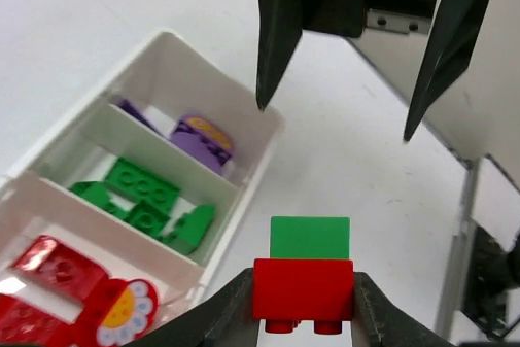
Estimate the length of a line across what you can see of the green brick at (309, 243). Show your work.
Physical size ≈ 1.4 cm
Edges: (309, 259), (310, 217)
Size in pixels = √((310 - 309)² + (259 - 217)²) = 42 px
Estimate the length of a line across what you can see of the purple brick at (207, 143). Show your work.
Physical size ≈ 6.0 cm
Edges: (177, 123), (228, 158)
Size in pixels = √((228 - 177)² + (158 - 123)²) = 62 px
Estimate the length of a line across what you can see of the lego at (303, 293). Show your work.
Physical size ≈ 1.9 cm
Edges: (303, 319), (304, 259)
Size in pixels = √((304 - 303)² + (319 - 259)²) = 60 px
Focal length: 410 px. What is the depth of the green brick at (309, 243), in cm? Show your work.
Distance from the camera = focal length · physical size / size in pixels = 410 · 1.4 / 42 = 13.7 cm
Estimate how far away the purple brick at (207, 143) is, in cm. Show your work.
Distance from the camera = focal length · physical size / size in pixels = 410 · 6.0 / 62 = 39.7 cm
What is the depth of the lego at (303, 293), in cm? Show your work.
Distance from the camera = focal length · physical size / size in pixels = 410 · 1.9 / 60 = 13.0 cm
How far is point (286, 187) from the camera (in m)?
0.505
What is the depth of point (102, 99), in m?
0.310
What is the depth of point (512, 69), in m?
0.724
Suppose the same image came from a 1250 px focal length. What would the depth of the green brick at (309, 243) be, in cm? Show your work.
Distance from the camera = focal length · physical size / size in pixels = 1250 · 1.4 / 42 = 41.7 cm
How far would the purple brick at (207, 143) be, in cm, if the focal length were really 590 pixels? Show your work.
Distance from the camera = focal length · physical size / size in pixels = 590 · 6.0 / 62 = 57.1 cm
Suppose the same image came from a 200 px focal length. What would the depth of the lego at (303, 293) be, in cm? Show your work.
Distance from the camera = focal length · physical size / size in pixels = 200 · 1.9 / 60 = 6.3 cm
